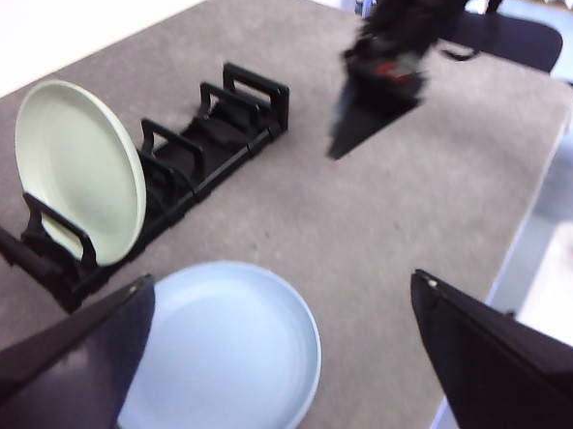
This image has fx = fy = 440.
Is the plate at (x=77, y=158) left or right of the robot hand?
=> left
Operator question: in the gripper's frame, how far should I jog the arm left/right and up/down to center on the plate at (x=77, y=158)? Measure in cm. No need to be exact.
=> 22 cm left, then 6 cm down
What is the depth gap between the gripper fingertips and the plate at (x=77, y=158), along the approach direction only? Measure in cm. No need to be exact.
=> 35 cm
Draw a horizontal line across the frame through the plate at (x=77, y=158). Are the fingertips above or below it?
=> below
